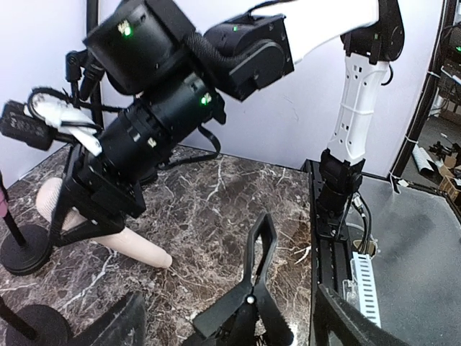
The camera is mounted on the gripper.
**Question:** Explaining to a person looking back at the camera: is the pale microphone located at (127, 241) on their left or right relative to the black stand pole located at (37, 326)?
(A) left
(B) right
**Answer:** A

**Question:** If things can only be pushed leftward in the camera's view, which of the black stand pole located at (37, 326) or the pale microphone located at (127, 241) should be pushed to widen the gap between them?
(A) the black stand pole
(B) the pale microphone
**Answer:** A

